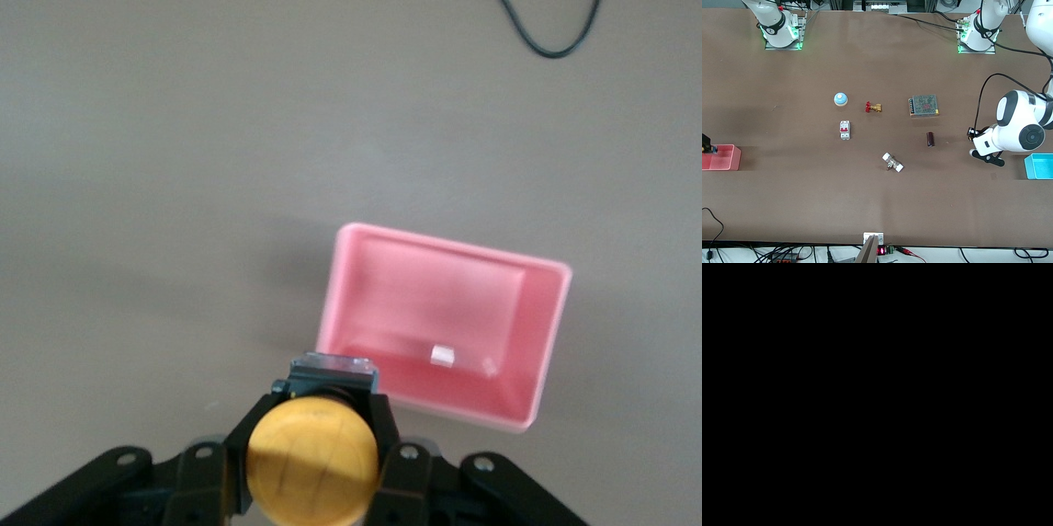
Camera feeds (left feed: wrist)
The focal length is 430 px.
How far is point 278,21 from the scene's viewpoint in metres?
0.331

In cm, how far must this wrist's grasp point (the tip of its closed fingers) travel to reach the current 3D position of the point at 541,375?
16.1

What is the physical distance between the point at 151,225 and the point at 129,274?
1.91 inches

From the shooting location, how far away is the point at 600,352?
0.323 m

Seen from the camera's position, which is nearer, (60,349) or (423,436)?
(423,436)

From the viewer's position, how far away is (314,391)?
149mm

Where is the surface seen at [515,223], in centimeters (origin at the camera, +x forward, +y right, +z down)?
(32.2, 12.3, -3.1)

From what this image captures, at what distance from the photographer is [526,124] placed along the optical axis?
0.315 meters

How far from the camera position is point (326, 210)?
0.340 meters

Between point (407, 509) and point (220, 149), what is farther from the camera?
point (220, 149)

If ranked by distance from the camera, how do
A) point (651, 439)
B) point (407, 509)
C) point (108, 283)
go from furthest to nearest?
1. point (108, 283)
2. point (651, 439)
3. point (407, 509)

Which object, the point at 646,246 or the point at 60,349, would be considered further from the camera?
the point at 60,349

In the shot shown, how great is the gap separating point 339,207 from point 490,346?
16.2cm

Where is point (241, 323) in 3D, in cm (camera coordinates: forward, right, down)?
(35.9, -9.5, 4.9)

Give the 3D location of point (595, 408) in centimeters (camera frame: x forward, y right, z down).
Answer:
(32.7, 18.9, 11.3)

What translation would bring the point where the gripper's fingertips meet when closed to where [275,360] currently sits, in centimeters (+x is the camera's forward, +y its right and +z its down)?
(19.4, -5.5, 2.1)

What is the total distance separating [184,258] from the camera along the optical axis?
36.0 centimetres

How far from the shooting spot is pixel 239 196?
1.143 feet

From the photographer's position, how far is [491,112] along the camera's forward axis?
31.7cm

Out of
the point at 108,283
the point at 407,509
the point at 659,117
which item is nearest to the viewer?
the point at 407,509

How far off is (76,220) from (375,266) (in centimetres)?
26.5

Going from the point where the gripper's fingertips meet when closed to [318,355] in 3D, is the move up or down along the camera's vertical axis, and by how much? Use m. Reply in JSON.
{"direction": "up", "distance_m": 0.022}

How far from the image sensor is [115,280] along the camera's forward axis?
0.370 meters

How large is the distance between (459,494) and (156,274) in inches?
12.91

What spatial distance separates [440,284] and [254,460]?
238mm

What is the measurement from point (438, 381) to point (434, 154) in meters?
0.172

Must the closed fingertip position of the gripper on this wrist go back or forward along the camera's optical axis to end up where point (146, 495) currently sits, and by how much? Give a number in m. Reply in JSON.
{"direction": "back", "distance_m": 0.061}
